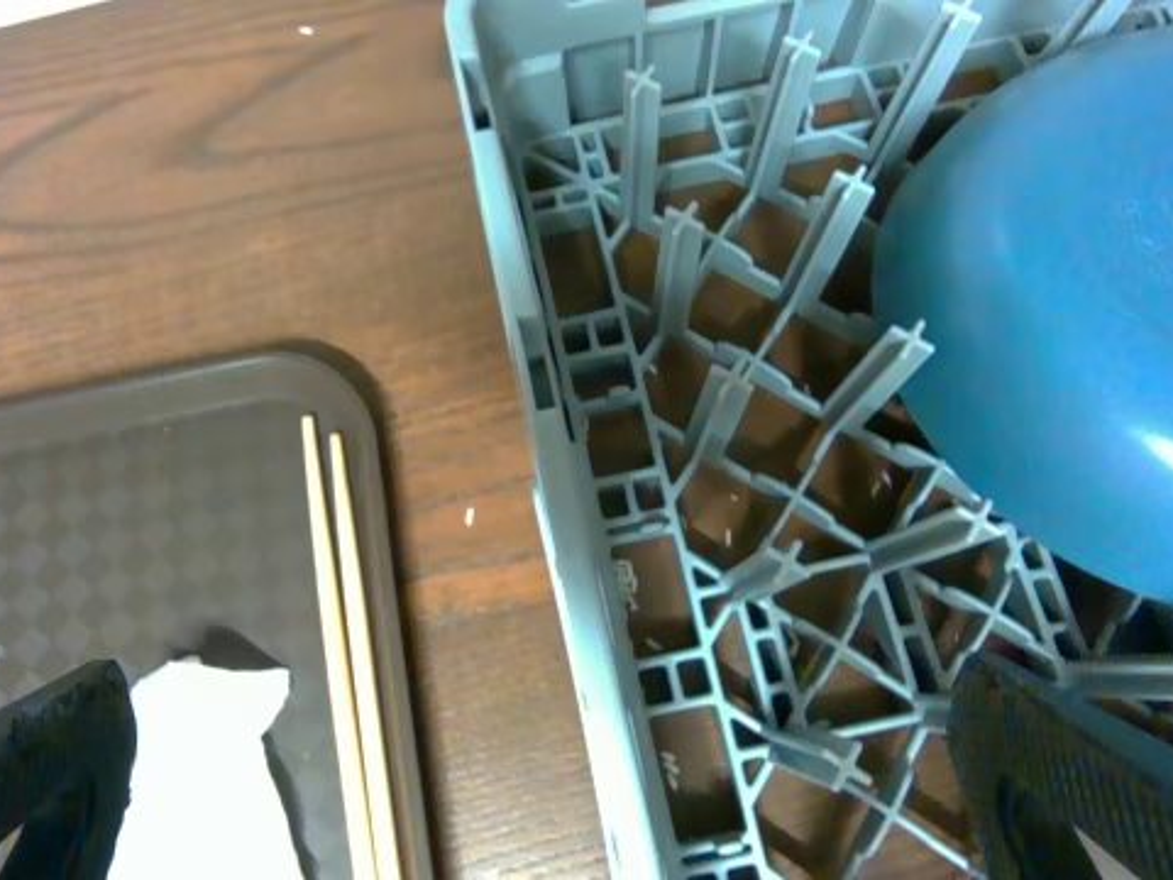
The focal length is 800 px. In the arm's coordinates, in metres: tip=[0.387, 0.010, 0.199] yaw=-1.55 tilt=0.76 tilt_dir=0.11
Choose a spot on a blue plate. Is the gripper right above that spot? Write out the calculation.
Blue plate: pixel (1105, 245)
Going straight down, the gripper lands at: (583, 715)
Offset right in the image ≈ 0.147 m
Offset up in the image ≈ 0.124 m
Image right, in the arm's axes = (cos(yaw), sin(yaw)) = (cos(-1.55), sin(-1.55)) = (0.021, -1.000)
Image up, in the arm's axes = (-sin(yaw), cos(yaw)) = (1.000, 0.021)
Move = offset right * image right + offset up * image up = 0.147 * (0.021, -1.000) + 0.124 * (1.000, 0.021) = (0.127, -0.144) m
Goal = tip + move = (0.387, 0.010) + (0.127, -0.144) = (0.514, -0.134) m
Length of the move = sqrt(0.127^2 + (-0.144)^2) = 0.192 m
Lined up (within 0.02 m)? 0.192 >= 0.02, so no
